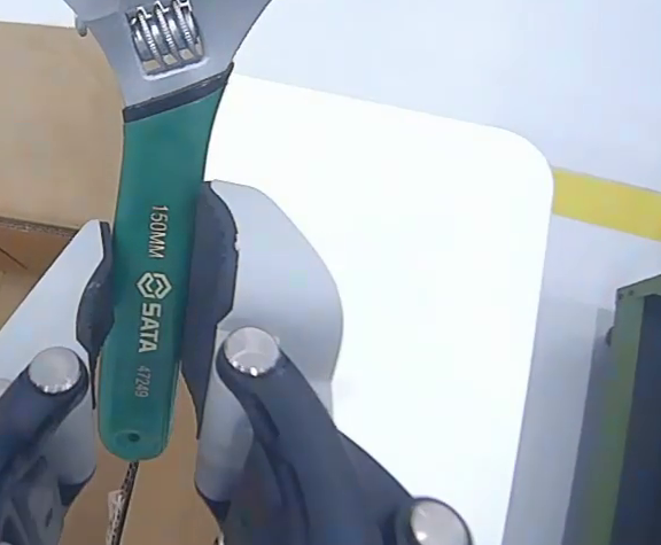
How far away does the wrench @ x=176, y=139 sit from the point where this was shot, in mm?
Looks like 108 mm.
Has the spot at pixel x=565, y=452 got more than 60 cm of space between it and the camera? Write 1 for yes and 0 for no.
1
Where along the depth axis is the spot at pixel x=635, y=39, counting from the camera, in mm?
Estimated at 1454 mm.
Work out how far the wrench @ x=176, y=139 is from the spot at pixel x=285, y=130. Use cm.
That's roughly 43.7 cm.
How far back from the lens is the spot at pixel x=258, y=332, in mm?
Looks like 92 mm.
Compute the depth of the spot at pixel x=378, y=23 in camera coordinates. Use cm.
Depth: 136.1 cm.
